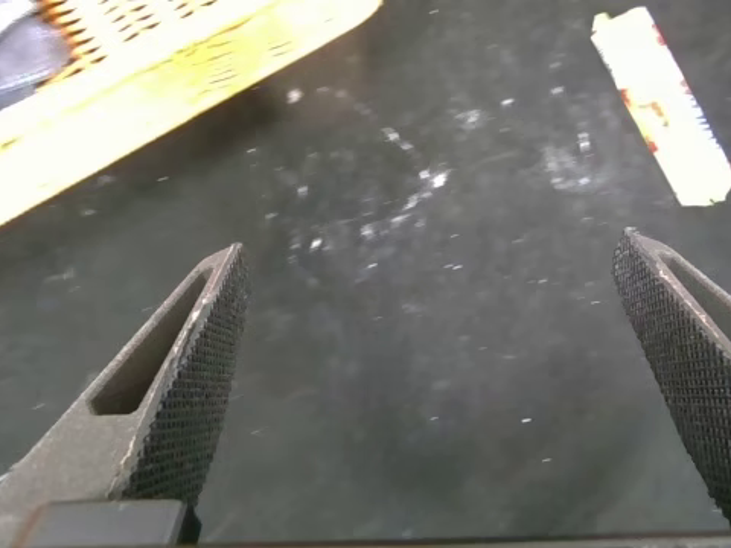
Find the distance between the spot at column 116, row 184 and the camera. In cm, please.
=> 24.3
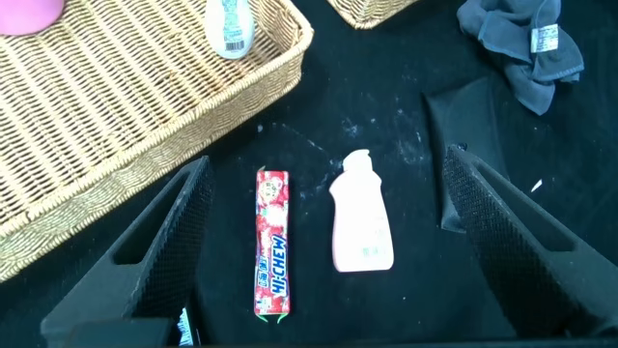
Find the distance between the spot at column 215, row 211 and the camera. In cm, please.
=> 29.4
